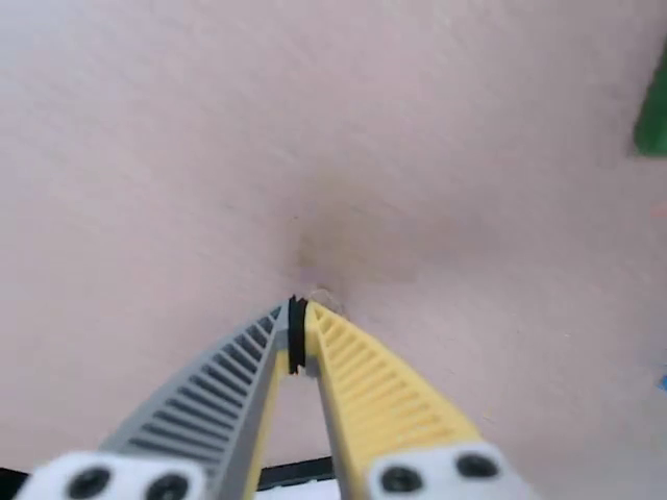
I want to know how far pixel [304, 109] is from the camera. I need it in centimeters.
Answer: 9
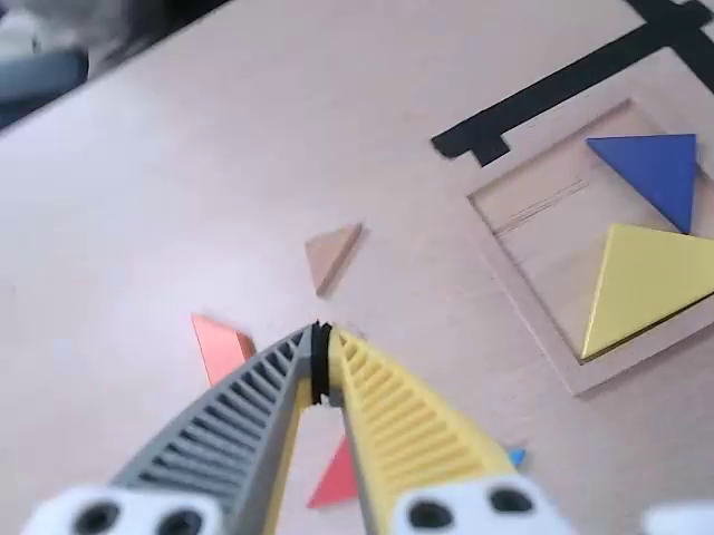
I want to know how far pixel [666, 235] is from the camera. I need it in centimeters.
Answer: 24
